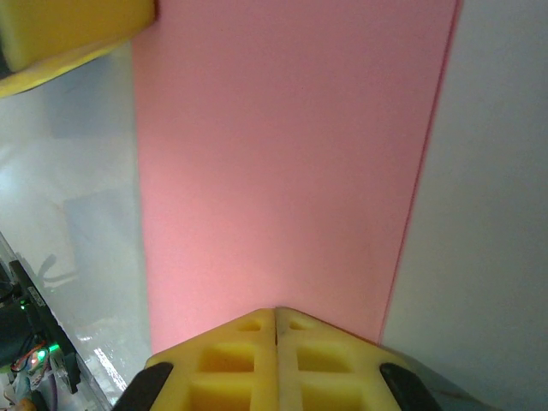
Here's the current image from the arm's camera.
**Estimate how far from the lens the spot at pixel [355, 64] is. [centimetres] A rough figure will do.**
Approx. 6 centimetres

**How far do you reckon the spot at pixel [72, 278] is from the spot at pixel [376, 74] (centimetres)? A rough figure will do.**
Approx. 27 centimetres

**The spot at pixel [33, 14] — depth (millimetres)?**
Approx. 71 millimetres

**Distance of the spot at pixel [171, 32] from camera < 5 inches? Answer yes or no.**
Yes

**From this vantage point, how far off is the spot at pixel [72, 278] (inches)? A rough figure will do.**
Approx. 10 inches

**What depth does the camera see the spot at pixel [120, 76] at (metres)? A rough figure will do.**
Approx. 0.12 metres

